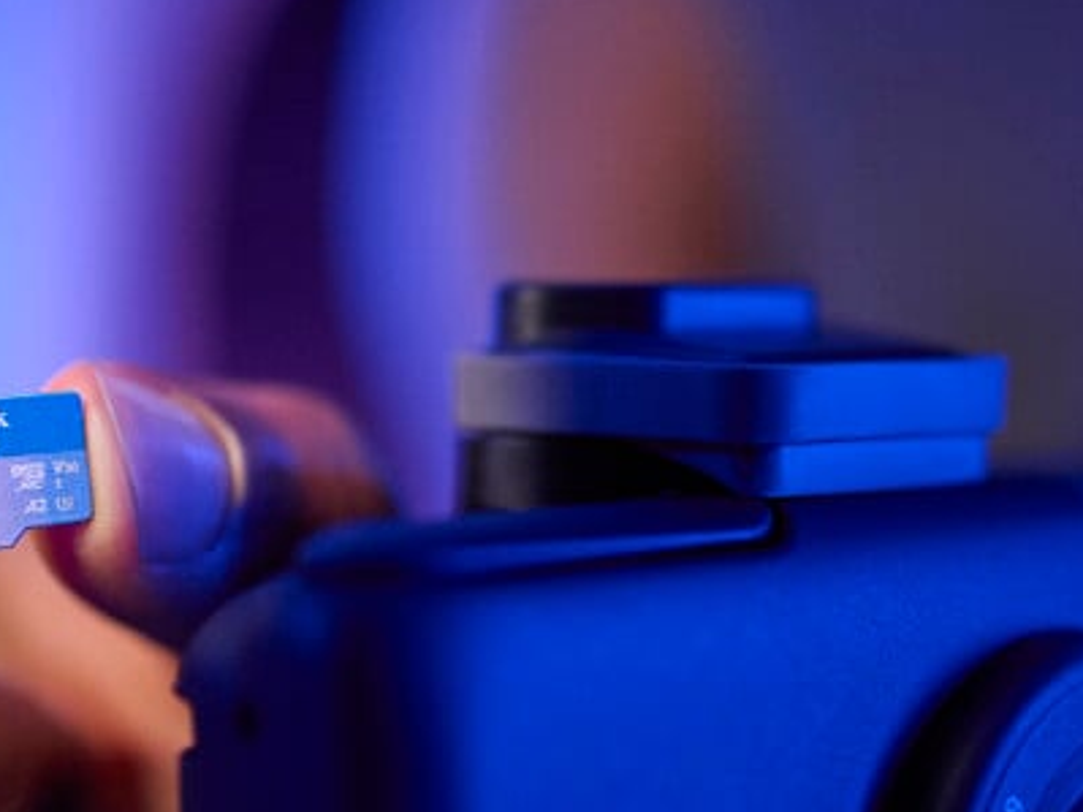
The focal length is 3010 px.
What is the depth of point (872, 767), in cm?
22.7
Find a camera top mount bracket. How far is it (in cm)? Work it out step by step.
Position in the image: (707, 397)
Edge pixels: (457, 392), (1000, 408)
Apparent span = sqrt((1000 - 457)**2 + (408 - 392)**2) = 543 px
Real span ~ 4.3 cm
Depth = focal length * real span / apparent span = 3010 * 4.3 / 543 = 23.8 cm
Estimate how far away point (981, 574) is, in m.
0.236
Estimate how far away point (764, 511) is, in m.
0.226
